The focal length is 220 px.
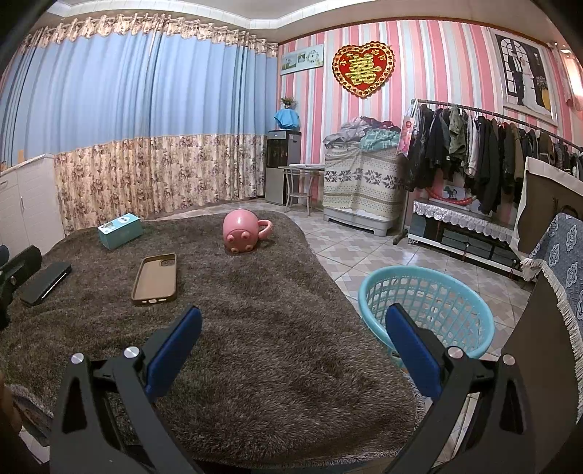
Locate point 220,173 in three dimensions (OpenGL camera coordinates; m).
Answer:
(-0.964, 0.877, -2.794)

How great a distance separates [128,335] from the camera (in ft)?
0.671

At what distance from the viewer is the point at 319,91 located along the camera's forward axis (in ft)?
8.250

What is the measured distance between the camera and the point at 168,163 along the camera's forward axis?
225.3cm

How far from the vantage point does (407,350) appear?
78mm

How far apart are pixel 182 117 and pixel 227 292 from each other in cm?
267.0

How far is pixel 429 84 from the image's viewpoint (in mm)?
1609

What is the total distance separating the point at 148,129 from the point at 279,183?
1.847 metres

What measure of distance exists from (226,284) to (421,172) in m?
1.853

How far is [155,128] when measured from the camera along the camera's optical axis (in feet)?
6.431

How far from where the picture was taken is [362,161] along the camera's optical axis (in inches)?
76.79

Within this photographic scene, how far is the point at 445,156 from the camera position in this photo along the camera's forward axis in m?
1.452

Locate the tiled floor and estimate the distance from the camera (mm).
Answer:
(349,251), 1716 mm

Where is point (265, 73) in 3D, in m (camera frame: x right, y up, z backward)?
(-0.415, 2.472, -2.675)

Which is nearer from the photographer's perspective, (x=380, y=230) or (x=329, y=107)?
(x=380, y=230)

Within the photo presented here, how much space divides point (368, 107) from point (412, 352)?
2745 mm

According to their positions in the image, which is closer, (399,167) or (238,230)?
(238,230)

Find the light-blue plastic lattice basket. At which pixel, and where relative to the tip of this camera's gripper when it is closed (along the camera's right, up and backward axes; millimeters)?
[426,310], offset (285, -117, -275)

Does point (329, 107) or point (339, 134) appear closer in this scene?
point (339, 134)
